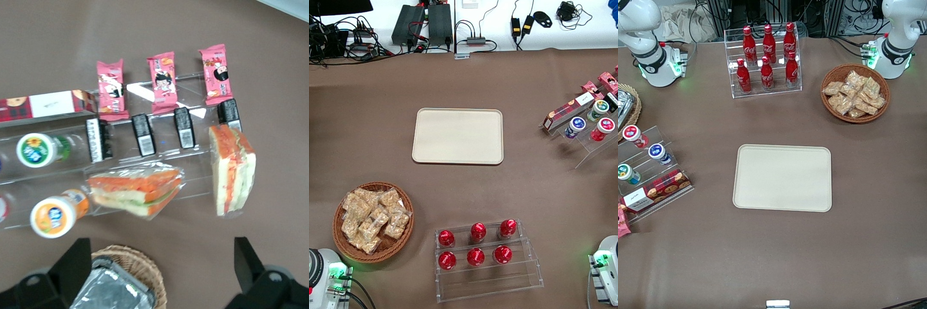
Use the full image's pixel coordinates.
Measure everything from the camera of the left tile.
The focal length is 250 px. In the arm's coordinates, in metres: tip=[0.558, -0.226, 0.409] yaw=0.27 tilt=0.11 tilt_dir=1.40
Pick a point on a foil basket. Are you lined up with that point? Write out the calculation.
Foil basket: pixel (116, 283)
Going straight down, the gripper lands at: (168, 187)
Error right in the image ≈ -0.116 m
Error up in the image ≈ -0.226 m
Image right, in the arm's axes = (cos(yaw), sin(yaw)) = (cos(0.27), sin(0.27)) = (0.964, 0.267)
Image up, in the arm's axes = (-sin(yaw), cos(yaw)) = (-0.267, 0.964)
Move = error right × image right + error up × image up = -0.116 × (0.964, 0.267) + (-0.226) × (-0.267, 0.964) = (-0.051, -0.249) m
New position = tip + move = (0.558, -0.226) + (-0.051, -0.249) = (0.507, -0.475) m
Length of the move = √((-0.051)² + (-0.249)²) = 0.254 m
Lined up (within 0.02 m)? 0.254 ≥ 0.02, so no
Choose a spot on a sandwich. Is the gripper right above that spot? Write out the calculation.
Sandwich: pixel (230, 169)
Going straight down, the gripper lands at: (168, 187)
Error right in the image ≈ 0.083 m
Error up in the image ≈ 0.028 m
Image right, in the arm's axes = (cos(yaw), sin(yaw)) = (cos(0.27), sin(0.27)) = (0.964, 0.267)
Image up, in the arm's axes = (-sin(yaw), cos(yaw)) = (-0.267, 0.964)
Move = error right × image right + error up × image up = 0.083 × (0.964, 0.267) + 0.028 × (-0.267, 0.964) = (0.073, 0.049) m
New position = tip + move = (0.558, -0.226) + (0.073, 0.049) = (0.631, -0.177) m
Length of the move = √(0.073² + 0.049²) = 0.088 m
Lined up (within 0.02 m)? 0.088 ≥ 0.02, so no
